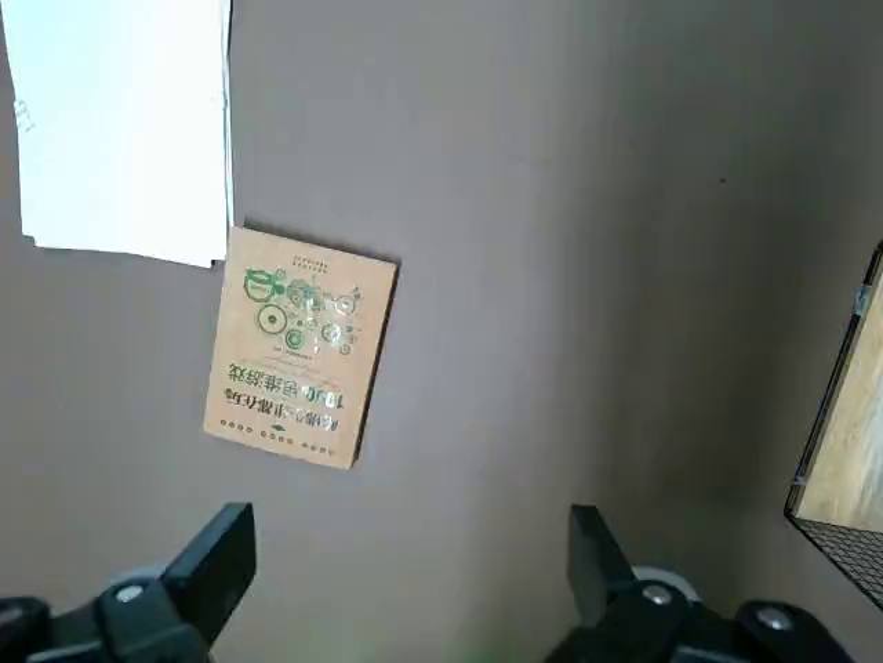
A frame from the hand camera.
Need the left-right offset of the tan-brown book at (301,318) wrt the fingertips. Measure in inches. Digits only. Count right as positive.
-5.8
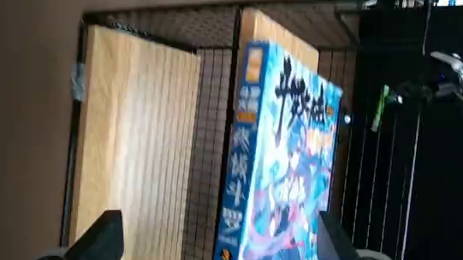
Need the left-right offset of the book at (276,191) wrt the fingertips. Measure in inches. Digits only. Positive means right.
1.2
